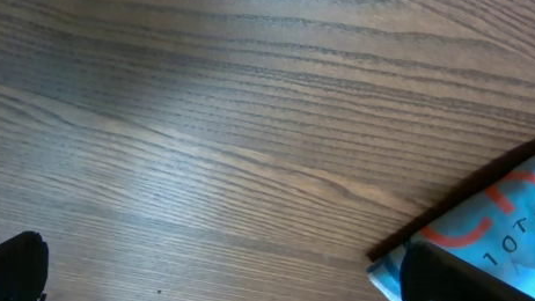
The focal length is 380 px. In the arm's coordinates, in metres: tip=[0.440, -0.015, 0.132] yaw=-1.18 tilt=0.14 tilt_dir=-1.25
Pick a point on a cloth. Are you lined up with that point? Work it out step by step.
Cloth: at (520, 229)
Going straight down, the gripper lands at: (193, 71)
Error right in the picture ~ 0.220 m
Error up in the picture ~ -0.108 m
Picture right, in the arm's axes = (cos(yaw), sin(yaw)) = (cos(-1.18), sin(-1.18)) = (0.381, -0.925)
Picture up, in the arm's axes = (-sin(yaw), cos(yaw)) = (0.925, 0.381)
Move = error right * picture right + error up * picture up = 0.220 * (0.381, -0.925) + (-0.108) * (0.925, 0.381) = (-0.016, -0.245) m
New position = tip + move = (0.440, -0.015) + (-0.016, -0.245) = (0.424, -0.260) m
Length of the move = sqrt((-0.016)**2 + (-0.245)**2) = 0.246 m
Lined up (within 0.02 m)? 0.246 >= 0.02, so no
